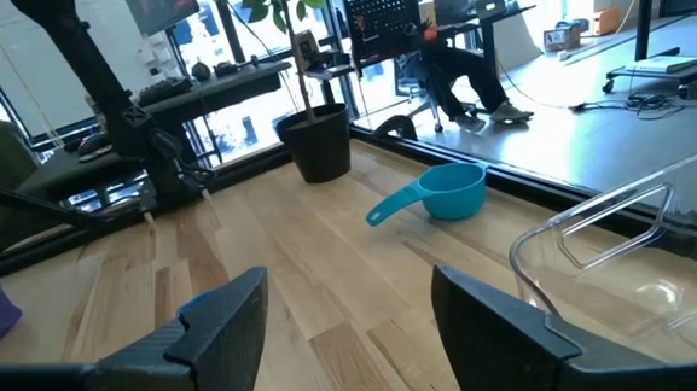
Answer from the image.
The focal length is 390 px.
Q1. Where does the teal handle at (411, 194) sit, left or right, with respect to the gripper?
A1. right

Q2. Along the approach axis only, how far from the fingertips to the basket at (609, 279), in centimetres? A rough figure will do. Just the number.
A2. 16

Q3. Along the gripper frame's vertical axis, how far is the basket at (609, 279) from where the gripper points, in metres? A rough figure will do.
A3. down by 0.09

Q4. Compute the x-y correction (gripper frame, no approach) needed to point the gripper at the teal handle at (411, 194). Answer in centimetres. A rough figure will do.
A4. right by 9, down by 7

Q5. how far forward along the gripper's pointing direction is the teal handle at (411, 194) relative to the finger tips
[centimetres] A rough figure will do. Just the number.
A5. 30

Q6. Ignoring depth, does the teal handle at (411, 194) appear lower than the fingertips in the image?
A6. no

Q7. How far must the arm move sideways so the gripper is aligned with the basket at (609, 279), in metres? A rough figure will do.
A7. right by 0.21

